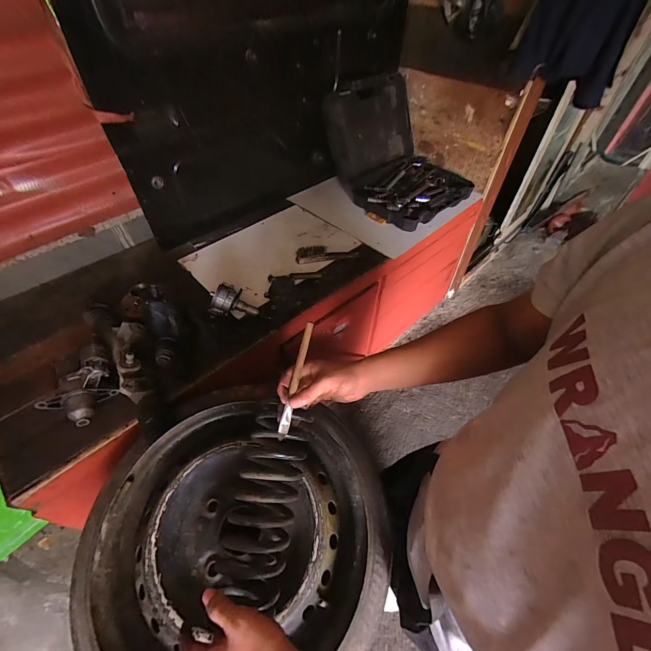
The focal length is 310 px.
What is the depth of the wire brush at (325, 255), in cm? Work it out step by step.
Edges: (295, 257), (357, 252)
Physical size across the view ≈ 21.2 cm
Size in the image = √((357 − 295)² + (257 − 252)²) = 62 px
Distance from the camera = focal length × physical size ÷ size in the image = 310 × 21.2 ÷ 62 = 106.0 cm
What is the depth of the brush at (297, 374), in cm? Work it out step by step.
Edges: (309, 321), (280, 440)
Physical size across the view ≈ 17.3 cm
Size in the image = √((309 − 280)² + (440 − 321)²) = 122 px
Distance from the camera = focal length × physical size ÷ size in the image = 310 × 17.3 ÷ 122 = 44.0 cm
